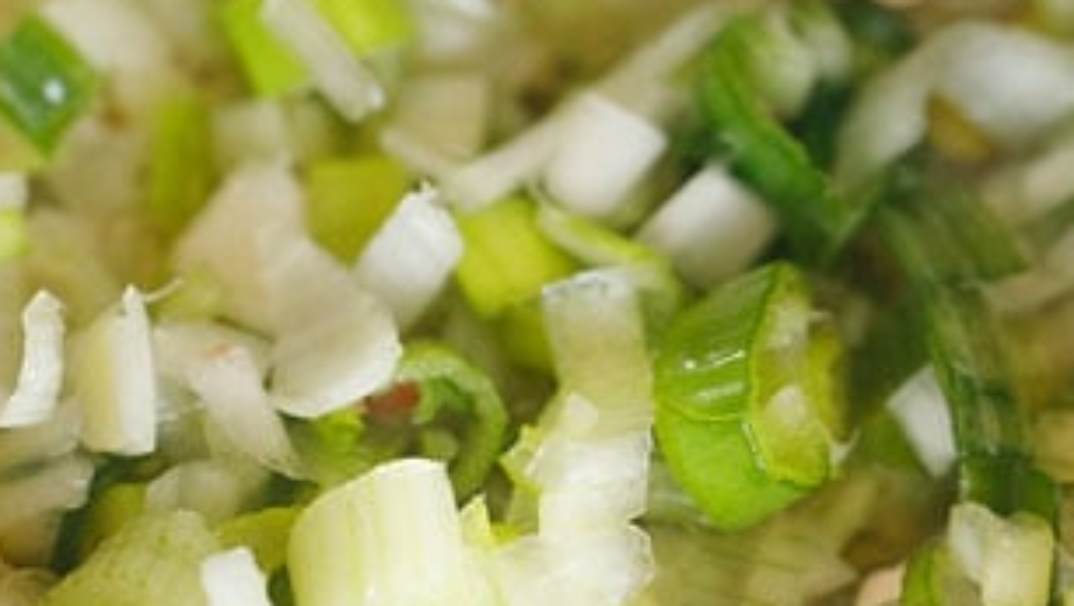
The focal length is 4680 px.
- est. distance the chopped leek at (x=750, y=397) to the spot at (x=411, y=113): 4 cm
- distance from camera to the spot at (x=568, y=5): 37 cm
- the spot at (x=411, y=113) depth (from camera): 36 cm
- the chopped leek at (x=750, y=397) observed depth: 33 cm
